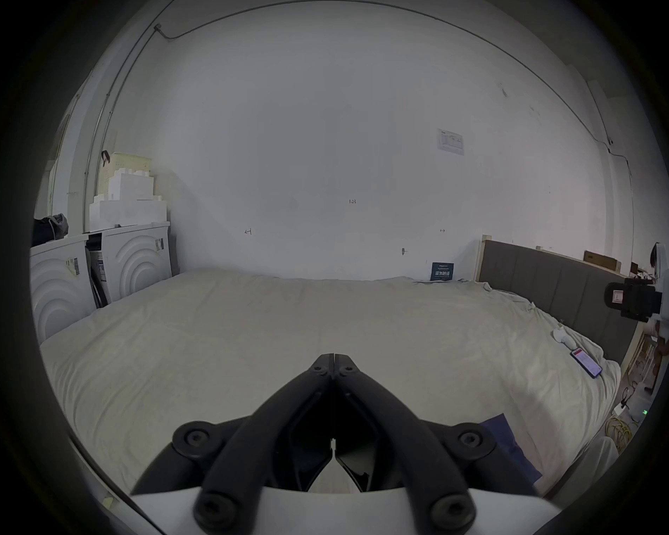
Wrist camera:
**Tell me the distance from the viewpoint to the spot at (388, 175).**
111.3 cm

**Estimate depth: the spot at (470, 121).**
99.0 cm

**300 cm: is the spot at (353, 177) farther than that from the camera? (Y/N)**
N

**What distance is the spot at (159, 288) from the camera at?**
75.6 cm

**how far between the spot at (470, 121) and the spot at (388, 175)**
87.7 cm

